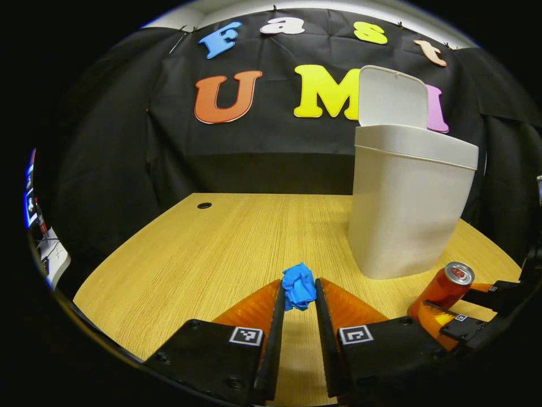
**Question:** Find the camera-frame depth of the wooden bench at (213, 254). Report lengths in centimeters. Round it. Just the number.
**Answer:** 33

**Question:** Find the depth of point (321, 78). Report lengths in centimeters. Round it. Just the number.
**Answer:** 53

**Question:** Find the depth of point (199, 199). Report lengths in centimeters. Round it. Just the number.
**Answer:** 66

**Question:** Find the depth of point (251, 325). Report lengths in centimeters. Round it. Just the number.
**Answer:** 8

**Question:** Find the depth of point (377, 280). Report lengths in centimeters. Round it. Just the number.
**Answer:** 23

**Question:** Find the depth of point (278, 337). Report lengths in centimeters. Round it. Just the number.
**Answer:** 7

